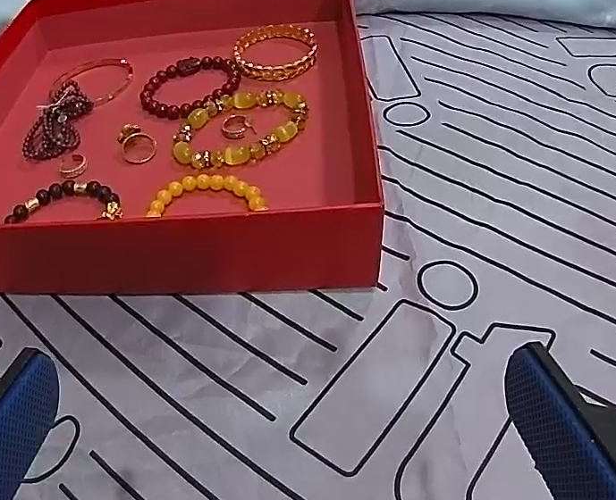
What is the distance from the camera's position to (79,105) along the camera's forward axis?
320mm

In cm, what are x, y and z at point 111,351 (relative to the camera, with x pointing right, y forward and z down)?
(-8.1, 21.7, 4.3)

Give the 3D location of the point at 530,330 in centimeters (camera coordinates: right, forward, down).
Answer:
(9.1, 21.4, 3.4)

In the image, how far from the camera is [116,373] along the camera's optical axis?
0.696 ft

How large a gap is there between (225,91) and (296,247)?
0.512 ft

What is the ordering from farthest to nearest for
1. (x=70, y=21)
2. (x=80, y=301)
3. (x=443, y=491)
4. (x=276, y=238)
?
(x=70, y=21)
(x=80, y=301)
(x=276, y=238)
(x=443, y=491)

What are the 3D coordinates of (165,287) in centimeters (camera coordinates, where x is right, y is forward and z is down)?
(-6.0, 23.0, 1.6)

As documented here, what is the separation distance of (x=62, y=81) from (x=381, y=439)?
31.6cm

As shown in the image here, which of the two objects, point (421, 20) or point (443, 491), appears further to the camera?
point (421, 20)

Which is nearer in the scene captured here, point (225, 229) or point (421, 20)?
point (225, 229)

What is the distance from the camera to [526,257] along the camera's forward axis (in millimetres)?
237

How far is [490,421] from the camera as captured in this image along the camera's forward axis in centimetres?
19.2

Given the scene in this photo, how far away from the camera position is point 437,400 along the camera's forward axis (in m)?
0.20

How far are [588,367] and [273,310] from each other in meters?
0.13

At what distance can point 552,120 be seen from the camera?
0.30 m

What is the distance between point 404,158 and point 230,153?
90 millimetres

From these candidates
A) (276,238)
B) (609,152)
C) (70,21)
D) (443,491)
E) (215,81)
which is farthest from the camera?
(70,21)

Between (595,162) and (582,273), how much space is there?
0.08 metres

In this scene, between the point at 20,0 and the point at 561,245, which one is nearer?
the point at 561,245

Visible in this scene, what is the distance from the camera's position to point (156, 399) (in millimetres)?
205

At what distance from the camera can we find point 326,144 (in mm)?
291

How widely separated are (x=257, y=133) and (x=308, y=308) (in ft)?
0.39

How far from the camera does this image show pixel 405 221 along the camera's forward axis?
25.4 cm
